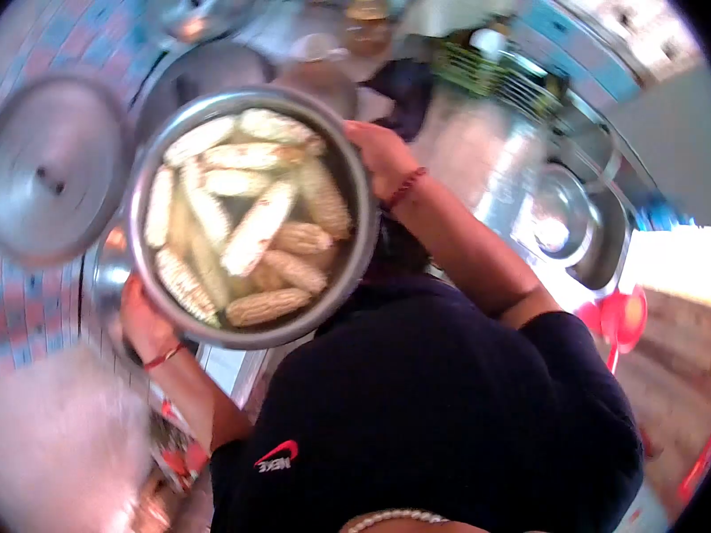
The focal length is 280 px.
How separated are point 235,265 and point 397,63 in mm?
616

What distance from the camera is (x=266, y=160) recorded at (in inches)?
13.74

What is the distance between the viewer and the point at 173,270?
1.115 feet

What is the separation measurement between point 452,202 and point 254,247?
9.87 inches

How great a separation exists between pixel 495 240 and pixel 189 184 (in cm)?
42.0

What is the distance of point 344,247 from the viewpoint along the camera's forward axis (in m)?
0.390

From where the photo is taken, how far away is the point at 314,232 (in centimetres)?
35.3

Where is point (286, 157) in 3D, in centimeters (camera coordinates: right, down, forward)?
(-9.5, -15.3, 35.4)

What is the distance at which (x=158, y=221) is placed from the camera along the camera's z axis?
332mm

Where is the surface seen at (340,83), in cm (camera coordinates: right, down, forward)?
(-2.8, -41.1, 51.6)

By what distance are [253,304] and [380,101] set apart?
1.680 feet

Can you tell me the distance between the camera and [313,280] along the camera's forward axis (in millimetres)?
374

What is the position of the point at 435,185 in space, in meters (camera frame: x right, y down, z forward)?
(0.088, -0.089, 0.283)

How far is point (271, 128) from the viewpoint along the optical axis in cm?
34.4

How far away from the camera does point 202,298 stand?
348 millimetres

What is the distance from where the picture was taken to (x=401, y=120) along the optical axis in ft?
1.825
